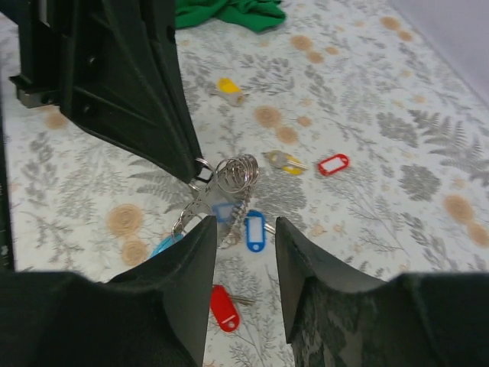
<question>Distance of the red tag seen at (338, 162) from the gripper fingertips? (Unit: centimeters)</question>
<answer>28.8 cm.</answer>
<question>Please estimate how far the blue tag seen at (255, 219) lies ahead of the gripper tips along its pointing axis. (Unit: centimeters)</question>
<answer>11.7 cm.</answer>
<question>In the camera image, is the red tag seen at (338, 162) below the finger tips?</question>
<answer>No.</answer>
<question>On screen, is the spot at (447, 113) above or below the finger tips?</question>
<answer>Above.</answer>
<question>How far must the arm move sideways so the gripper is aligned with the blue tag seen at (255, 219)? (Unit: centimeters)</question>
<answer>Right 1.0 cm.</answer>
